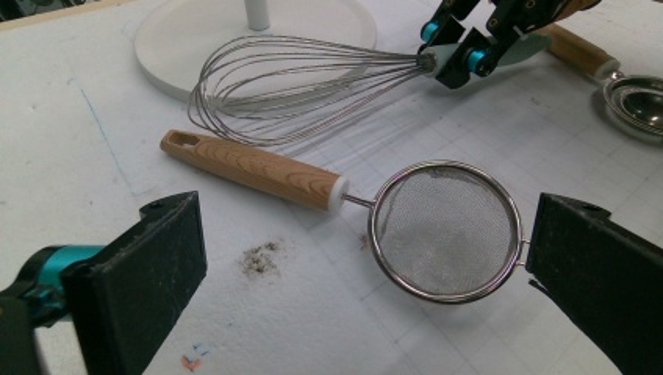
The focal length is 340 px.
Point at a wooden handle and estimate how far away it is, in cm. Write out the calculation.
Position in the image: (579, 50)
Edge pixels: (571, 64), (585, 39)
Apparent span = sqrt((585 - 571)**2 + (64 - 39)**2) = 29 px
Real span ~ 2.3 cm
Distance from the camera = focal length * real span / apparent span = 340 * 2.3 / 29 = 27.0 cm
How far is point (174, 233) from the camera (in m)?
0.078
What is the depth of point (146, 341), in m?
0.065
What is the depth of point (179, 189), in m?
0.200
